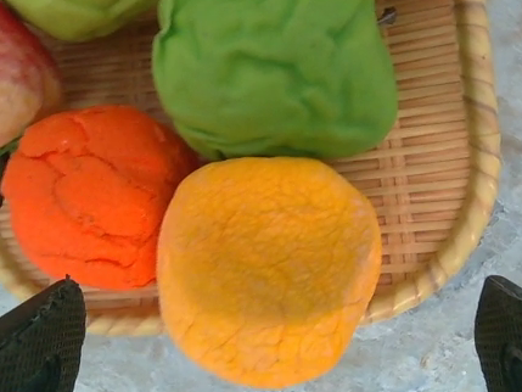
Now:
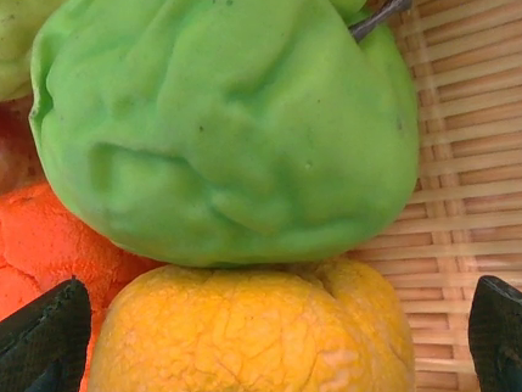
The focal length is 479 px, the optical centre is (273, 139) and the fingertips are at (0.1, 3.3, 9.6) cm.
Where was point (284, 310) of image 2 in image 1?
[327, 172]
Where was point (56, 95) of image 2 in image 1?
[198, 20]
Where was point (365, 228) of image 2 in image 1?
[374, 134]
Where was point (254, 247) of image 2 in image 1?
[316, 130]
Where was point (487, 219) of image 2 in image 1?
[418, 169]
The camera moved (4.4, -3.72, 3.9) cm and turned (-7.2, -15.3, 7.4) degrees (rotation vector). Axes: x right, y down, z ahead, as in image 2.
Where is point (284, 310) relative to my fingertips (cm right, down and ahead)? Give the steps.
Match in image 1: (327, 172)
Lens distortion: small
Corrected for the turn = (327, 172) rotated by (7.2, 15.3, -7.4) degrees = (464, 95)
Shift in y = 95 - 310 = -215 px
Pixels from centre = 95 - 139 = -44 px
Depth = (focal length * move down - pixels from centre * move ahead) / shift = (479 * (-3.72) - (-44) * 3.9) / (-215) = (-1781.88 - (-171.6)) / (-215) = -1610.28 / (-215) = 7.5 cm
Right of the camera = (x - centre x) * depth / focal length = (284 - 273) * 7.5 / 479 = 0.2 cm
Down from the camera = (y - centre y) * depth / focal length = (310 - 139) * 7.5 / 479 = 2.7 cm
Offset = (right, down, depth) - fingertips = (0.2, 2.7, 7.5) - (0.1, 3.3, 9.6) = (0.1, -0.6, -2.1) cm
Between the fingers? maybe
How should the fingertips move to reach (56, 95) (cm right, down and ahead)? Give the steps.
Match in image 1: (198, 20)
Lens distortion: small
Corrected for the turn = (198, 20) rotated by (7.2, 15.3, -7.4) degrees = (307, -42)
Shift in x = 307 - 56 = 251 px
Pixels from centre = 307 - 273 = 34 px
Depth = (focal length * move right - pixels from centre * move ahead) / shift = (479 * 4.4 - 34 * 3.9) / 251 = (2107.6 - 132.6) / 251 = 1975 / 251 = 7.9 cm
Right of the camera = (x - centre x) * depth / focal length = (56 - 273) * 7.9 / 479 = -3.6 cm
Down from the camera = (y - centre y) * depth / focal length = (95 - 139) * 7.9 / 479 = -0.7 cm
Offset = (right, down, depth) - fingertips = (-3.6, -0.7, 7.9) - (0.1, 3.3, 9.6) = (-3.7, -4.0, -1.7) cm
Between the fingers? no
